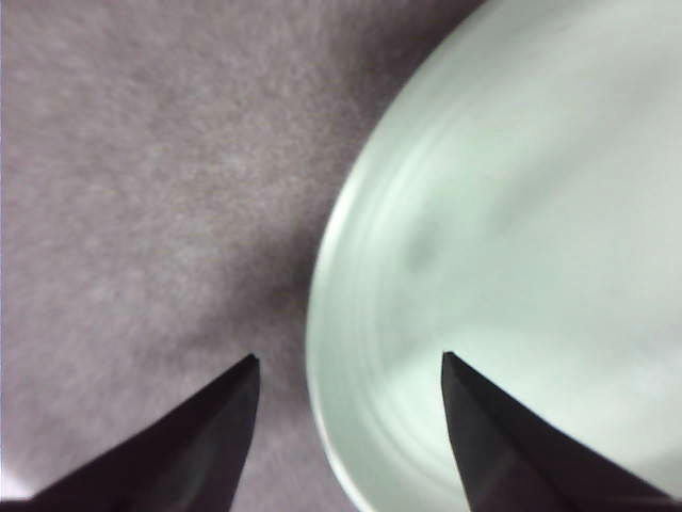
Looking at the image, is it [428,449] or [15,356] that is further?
[428,449]

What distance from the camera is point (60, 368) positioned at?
0.447 feet

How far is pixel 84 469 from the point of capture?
2.90 inches

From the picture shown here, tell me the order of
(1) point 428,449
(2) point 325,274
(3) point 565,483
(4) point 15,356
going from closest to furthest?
1. (3) point 565,483
2. (2) point 325,274
3. (4) point 15,356
4. (1) point 428,449

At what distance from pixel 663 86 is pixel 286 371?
5.34 inches

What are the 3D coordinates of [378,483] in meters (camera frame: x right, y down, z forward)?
(0.008, 0.068, 0.144)

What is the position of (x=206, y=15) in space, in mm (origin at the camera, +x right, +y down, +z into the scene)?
(-34, -56, 113)

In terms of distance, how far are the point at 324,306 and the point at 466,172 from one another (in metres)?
0.05

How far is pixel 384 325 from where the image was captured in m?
0.14

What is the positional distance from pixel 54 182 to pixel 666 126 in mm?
166

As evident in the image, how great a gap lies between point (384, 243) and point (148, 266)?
64 millimetres

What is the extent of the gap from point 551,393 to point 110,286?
14.3 cm

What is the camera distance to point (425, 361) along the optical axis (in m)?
0.15

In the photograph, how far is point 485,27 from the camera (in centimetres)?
10.7

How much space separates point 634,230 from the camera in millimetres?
153

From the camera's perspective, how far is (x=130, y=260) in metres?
0.13

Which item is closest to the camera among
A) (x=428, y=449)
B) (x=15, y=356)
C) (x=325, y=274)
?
(x=325, y=274)

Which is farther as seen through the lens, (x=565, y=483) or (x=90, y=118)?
(x=90, y=118)

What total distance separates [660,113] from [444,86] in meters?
0.07

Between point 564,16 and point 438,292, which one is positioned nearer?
point 564,16

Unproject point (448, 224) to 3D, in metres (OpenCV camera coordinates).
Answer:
(0.028, -0.009, 0.138)

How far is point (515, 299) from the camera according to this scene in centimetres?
15.4

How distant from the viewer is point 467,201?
0.14 m
